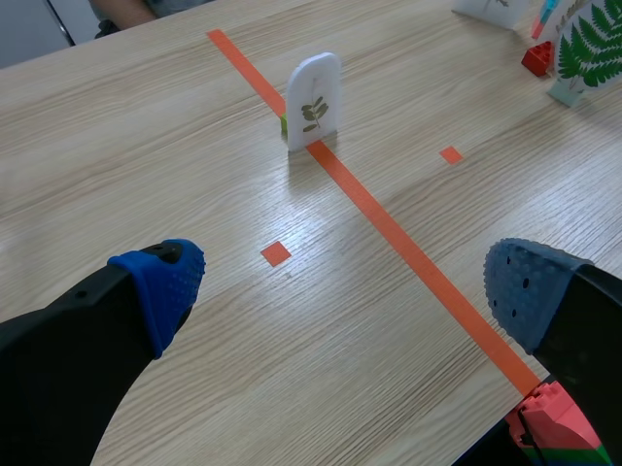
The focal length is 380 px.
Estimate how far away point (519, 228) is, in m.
0.36
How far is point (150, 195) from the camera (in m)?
0.37
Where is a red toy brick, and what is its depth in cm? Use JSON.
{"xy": [538, 57], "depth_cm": 46.7}
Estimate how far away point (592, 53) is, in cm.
40.5
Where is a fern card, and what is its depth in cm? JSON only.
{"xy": [314, 86], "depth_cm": 34.8}
